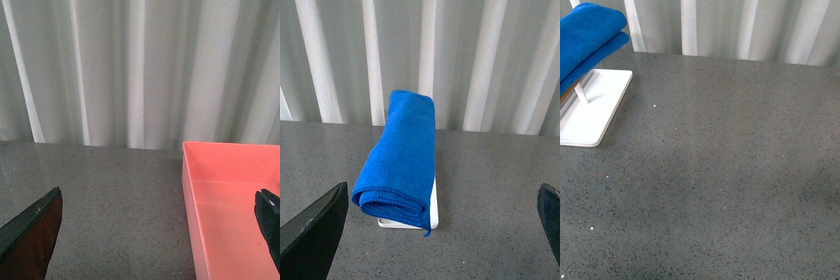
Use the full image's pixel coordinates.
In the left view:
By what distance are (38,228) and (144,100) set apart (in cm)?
54.2

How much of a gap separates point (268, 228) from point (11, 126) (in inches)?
30.17

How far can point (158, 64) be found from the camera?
567 millimetres

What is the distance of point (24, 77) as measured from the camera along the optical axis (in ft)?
1.961

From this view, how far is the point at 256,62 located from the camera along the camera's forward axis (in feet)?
1.879

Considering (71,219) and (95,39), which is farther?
(95,39)

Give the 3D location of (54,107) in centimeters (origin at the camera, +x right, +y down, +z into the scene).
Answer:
(-24.8, -9.5, 66.5)

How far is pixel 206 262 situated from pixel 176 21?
0.490m

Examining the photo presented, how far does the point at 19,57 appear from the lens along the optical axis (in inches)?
22.44

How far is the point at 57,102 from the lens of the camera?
664mm

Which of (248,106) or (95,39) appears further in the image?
(248,106)

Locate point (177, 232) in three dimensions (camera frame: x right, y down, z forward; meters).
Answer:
(0.068, 0.169, 0.420)

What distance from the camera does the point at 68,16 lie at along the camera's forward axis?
1.805 feet

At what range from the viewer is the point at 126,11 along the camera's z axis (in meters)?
0.530

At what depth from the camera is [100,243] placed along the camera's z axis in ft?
1.309

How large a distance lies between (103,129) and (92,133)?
0.035m

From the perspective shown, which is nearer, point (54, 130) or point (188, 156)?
point (188, 156)

